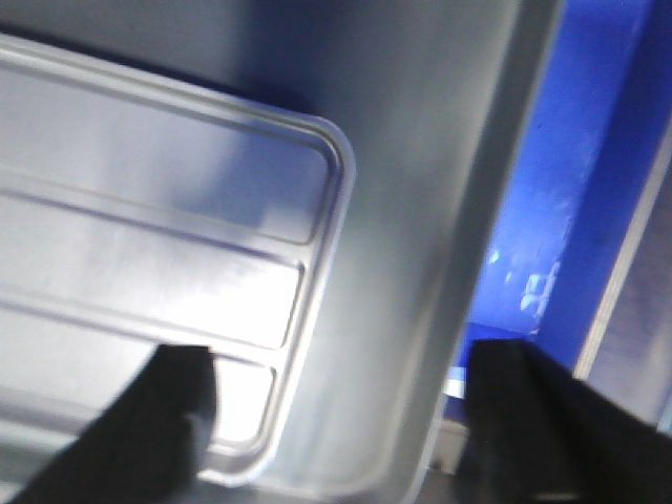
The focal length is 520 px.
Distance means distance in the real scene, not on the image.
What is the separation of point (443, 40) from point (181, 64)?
0.085 meters

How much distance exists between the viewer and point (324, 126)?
0.162 metres

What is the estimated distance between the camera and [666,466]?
0.222 ft

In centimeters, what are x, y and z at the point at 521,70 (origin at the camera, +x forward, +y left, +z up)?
(16.7, -5.9, 5.2)

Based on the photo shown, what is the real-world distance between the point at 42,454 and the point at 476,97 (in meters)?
0.191

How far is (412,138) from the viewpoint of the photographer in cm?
17.5

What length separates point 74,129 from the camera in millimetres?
158

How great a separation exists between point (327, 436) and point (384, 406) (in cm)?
2.4

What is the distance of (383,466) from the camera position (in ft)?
0.641

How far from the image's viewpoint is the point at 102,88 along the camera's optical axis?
0.155 metres

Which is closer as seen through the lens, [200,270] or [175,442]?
[175,442]

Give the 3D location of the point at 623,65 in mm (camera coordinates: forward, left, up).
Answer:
(184, -101, 59)

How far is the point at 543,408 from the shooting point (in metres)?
0.088

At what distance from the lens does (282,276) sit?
0.553 ft

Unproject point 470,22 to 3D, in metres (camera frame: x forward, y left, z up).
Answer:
(0.171, -0.044, 0.069)

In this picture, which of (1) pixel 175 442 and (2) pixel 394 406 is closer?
(1) pixel 175 442

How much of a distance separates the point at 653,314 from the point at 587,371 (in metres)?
0.034

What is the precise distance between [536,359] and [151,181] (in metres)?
0.121

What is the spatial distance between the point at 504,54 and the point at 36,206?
15.7 centimetres

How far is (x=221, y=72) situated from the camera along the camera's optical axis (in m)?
0.164
